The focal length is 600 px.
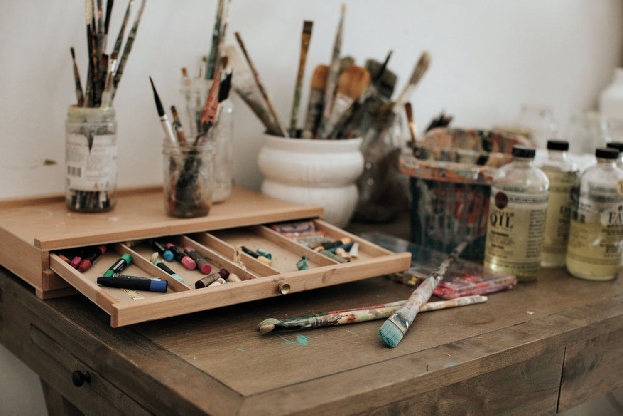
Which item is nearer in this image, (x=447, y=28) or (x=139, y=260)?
(x=139, y=260)

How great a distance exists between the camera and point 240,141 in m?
1.13

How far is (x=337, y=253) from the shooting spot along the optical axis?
81 cm

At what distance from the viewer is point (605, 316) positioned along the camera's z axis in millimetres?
767

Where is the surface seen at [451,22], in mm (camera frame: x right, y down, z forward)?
(338, -448, 1452)

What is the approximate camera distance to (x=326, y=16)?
121cm

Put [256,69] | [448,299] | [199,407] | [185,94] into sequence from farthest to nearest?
[256,69]
[185,94]
[448,299]
[199,407]

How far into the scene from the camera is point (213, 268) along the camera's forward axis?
0.73m

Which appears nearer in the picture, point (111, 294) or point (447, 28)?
point (111, 294)

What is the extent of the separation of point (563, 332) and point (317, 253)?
308mm

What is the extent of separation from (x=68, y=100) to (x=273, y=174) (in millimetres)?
339

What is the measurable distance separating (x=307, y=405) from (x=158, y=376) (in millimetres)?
138

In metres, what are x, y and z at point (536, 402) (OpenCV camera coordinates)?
(0.27, 0.23, 0.71)

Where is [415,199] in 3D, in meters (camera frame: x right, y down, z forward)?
(0.17, -0.01, 1.01)

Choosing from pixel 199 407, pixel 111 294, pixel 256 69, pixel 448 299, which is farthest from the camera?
pixel 256 69

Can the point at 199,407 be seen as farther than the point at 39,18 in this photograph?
No

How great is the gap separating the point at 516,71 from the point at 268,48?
0.85 metres

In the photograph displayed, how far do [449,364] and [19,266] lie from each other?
1.68 ft

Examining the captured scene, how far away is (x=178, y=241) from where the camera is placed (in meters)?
0.81

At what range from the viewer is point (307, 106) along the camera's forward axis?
1.07 meters

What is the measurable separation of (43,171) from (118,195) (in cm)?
12

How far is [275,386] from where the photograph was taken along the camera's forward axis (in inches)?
21.0

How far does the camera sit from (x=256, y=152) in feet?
3.80
